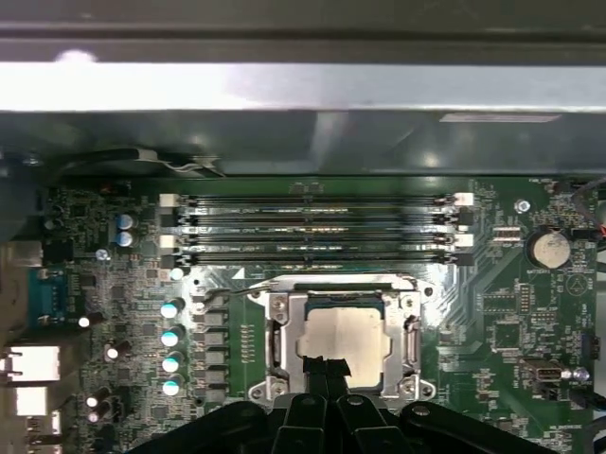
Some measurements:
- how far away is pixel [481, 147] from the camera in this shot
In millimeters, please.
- 138 millimeters
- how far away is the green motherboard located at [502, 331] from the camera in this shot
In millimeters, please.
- 210 millimeters
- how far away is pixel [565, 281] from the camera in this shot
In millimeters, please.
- 210 millimeters
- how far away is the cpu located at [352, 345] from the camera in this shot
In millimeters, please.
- 200 millimeters
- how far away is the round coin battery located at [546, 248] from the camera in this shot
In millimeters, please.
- 203 millimeters
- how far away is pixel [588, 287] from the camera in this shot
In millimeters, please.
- 210 millimeters
